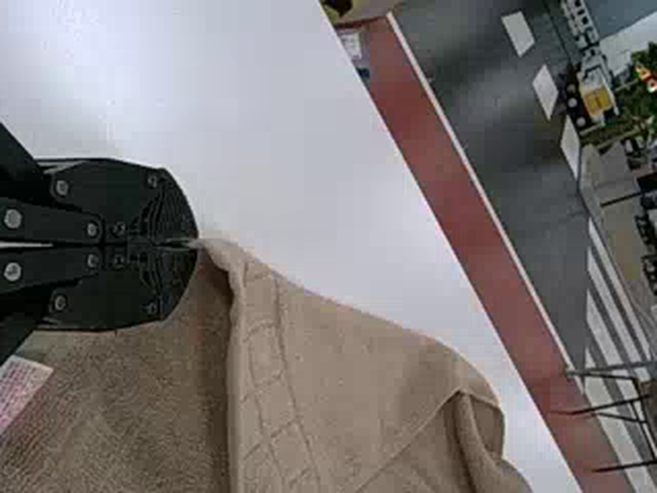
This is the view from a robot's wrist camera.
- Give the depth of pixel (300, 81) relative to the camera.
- about 0.41 m
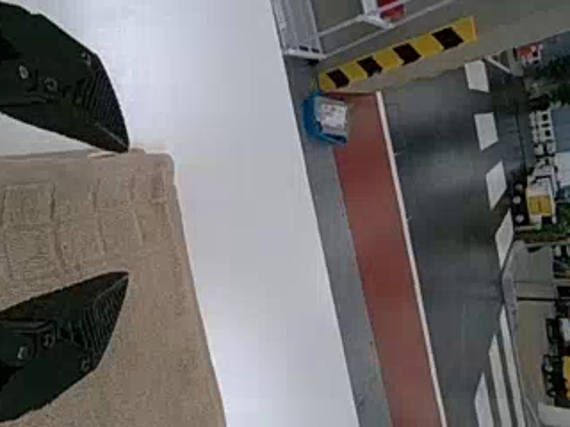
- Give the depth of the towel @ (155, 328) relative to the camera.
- about 0.29 m
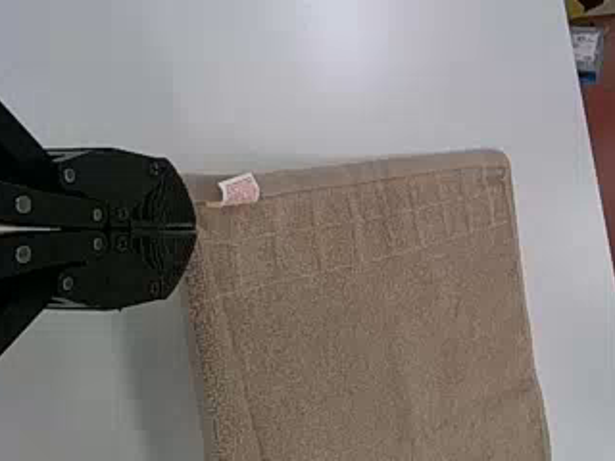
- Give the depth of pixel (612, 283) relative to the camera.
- about 0.47 m
